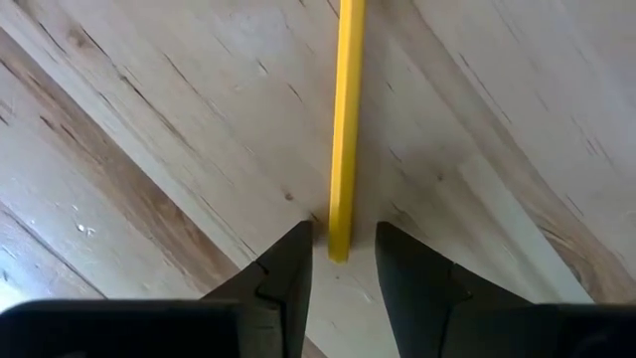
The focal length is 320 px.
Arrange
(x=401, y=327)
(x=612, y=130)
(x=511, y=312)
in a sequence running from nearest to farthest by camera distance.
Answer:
(x=511, y=312), (x=401, y=327), (x=612, y=130)

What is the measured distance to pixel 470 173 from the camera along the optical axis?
0.106 metres

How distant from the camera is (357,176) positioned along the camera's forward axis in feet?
0.349

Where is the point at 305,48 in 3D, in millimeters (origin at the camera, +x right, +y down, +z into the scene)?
(-4, -41, 98)

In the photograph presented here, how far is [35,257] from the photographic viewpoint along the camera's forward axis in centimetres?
11.3

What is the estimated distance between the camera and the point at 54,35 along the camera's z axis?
97mm

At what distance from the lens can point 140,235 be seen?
111mm

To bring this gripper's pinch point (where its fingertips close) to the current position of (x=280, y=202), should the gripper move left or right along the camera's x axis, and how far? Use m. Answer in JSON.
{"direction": "left", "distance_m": 0.023}

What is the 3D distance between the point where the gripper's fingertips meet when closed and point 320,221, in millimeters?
12

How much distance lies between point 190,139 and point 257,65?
32mm

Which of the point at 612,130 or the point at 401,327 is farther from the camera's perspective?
the point at 612,130

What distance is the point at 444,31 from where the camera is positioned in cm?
9.7

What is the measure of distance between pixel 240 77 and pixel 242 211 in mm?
44

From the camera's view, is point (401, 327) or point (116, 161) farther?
point (116, 161)

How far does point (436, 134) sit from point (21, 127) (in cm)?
13.4

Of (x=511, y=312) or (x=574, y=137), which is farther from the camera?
(x=574, y=137)

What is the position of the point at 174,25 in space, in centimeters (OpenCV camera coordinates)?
(-4.4, -4.7, 9.7)

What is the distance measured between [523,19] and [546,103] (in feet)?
0.088

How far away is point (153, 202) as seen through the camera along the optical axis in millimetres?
108

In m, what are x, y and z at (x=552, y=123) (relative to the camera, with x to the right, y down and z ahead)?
(0.075, -0.019, 0.103)

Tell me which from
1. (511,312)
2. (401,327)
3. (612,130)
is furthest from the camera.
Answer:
(612,130)

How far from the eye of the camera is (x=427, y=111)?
0.334ft

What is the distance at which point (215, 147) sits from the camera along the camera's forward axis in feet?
0.343

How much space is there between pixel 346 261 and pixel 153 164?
7.2 cm

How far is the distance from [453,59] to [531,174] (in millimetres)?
46

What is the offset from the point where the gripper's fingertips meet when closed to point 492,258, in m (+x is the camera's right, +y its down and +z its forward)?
(0.050, 0.008, 0.003)

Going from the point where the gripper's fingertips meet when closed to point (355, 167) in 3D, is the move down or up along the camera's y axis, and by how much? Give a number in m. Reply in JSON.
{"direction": "up", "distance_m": 0.024}
